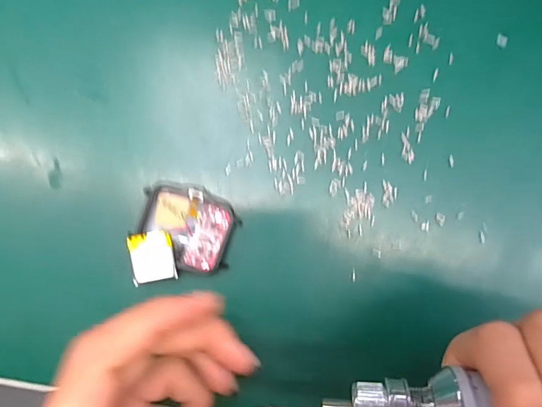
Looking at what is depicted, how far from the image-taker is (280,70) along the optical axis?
217 millimetres

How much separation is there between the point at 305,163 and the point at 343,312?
0.260 ft

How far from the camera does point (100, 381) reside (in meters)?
0.123

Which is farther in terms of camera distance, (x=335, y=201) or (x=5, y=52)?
(x=5, y=52)

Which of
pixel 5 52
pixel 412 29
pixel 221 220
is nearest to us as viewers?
pixel 221 220

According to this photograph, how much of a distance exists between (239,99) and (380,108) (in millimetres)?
75

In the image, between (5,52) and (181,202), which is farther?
(5,52)

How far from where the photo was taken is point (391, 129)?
221 millimetres

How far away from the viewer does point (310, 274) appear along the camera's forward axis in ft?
0.705

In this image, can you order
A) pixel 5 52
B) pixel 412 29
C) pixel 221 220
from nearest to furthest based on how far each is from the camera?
pixel 221 220 < pixel 412 29 < pixel 5 52

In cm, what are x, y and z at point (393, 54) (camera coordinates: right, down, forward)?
(6.6, -8.0, 22.2)

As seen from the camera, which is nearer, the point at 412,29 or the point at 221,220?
the point at 221,220

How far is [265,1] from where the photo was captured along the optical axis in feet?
0.717

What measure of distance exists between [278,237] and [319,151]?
0.164ft

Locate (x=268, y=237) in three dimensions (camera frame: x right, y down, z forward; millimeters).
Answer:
(-1, 17, 214)

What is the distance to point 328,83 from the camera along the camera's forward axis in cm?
21.8

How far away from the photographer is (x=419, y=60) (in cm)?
22.5

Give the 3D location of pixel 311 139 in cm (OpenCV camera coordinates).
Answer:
(2.1, -3.3, 21.5)

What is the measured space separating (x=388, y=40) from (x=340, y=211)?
96mm

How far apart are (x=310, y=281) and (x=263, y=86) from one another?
0.104 m

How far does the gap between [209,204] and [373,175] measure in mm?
87

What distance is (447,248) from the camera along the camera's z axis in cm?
21.9

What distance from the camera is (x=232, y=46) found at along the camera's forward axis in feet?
0.702
